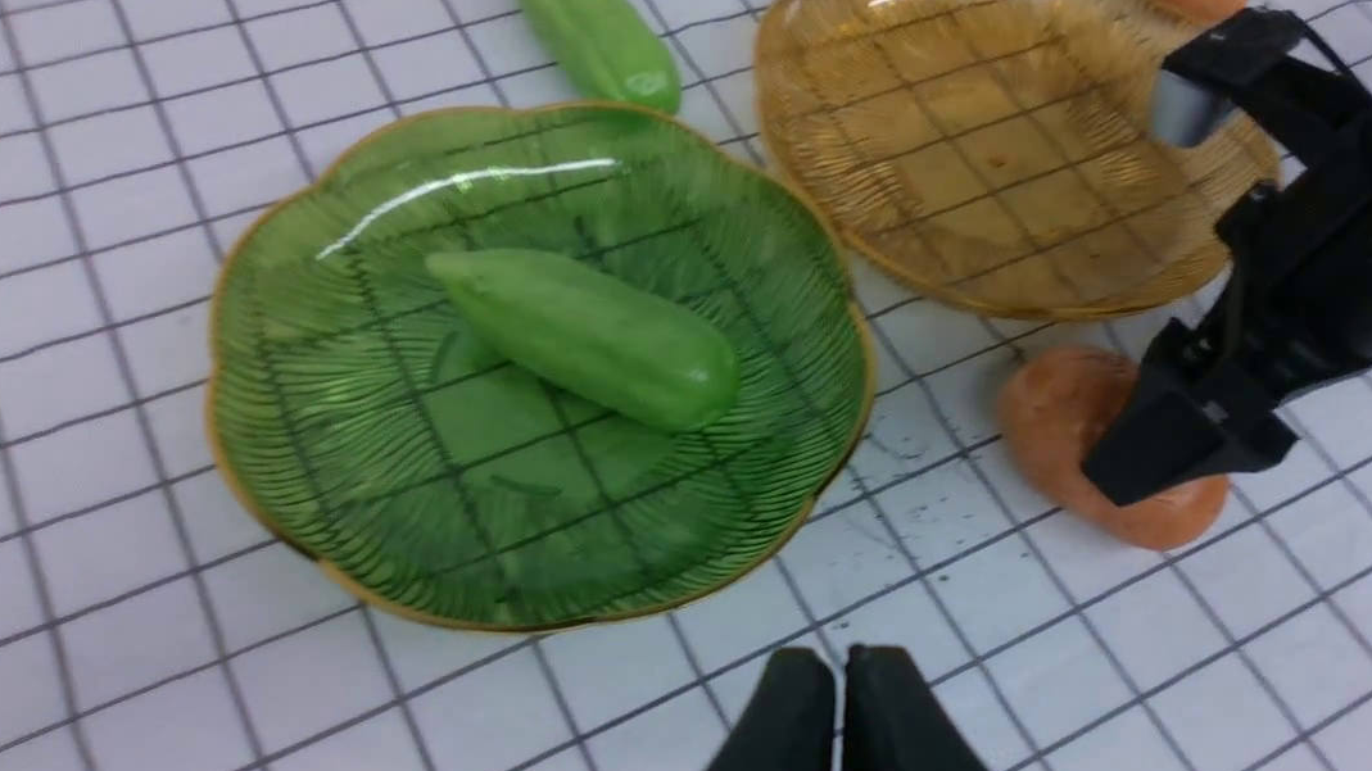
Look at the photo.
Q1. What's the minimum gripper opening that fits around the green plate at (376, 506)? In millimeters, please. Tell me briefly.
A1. Looks like 243 mm.

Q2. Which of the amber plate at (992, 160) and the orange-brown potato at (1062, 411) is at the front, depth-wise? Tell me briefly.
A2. Going with the orange-brown potato.

